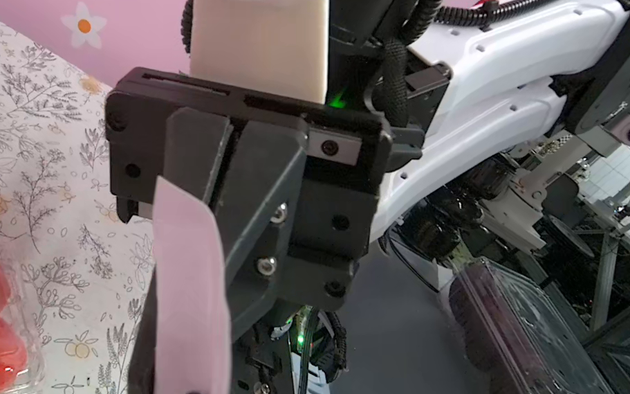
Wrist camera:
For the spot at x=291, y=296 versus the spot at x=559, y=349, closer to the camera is the spot at x=291, y=296.
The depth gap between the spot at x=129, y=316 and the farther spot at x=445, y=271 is 0.42 m.
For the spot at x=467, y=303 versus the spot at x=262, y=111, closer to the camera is the spot at x=262, y=111.
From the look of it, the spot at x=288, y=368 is 0.39 m from the camera.
